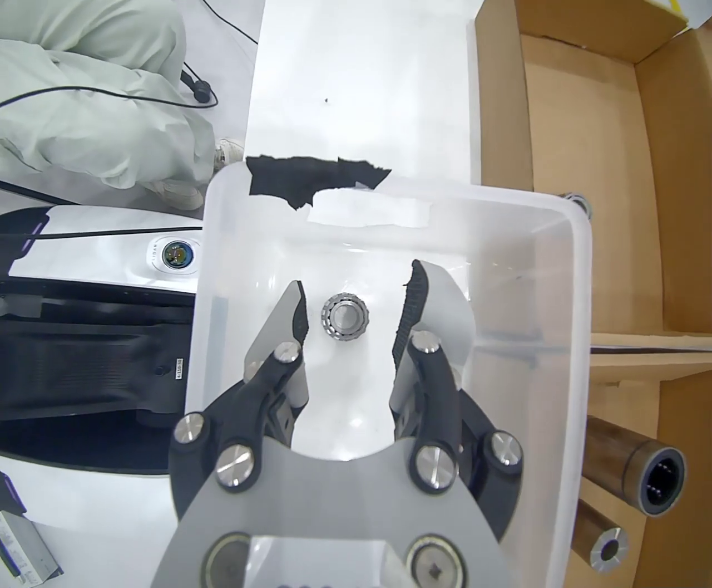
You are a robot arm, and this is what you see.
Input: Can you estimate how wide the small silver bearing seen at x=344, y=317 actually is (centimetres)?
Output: 3.6
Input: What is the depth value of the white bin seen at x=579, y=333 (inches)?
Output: 5.1
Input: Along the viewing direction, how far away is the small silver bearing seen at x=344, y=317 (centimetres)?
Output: 20.8
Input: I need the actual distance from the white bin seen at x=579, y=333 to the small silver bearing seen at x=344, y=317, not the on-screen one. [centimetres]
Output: 14.5
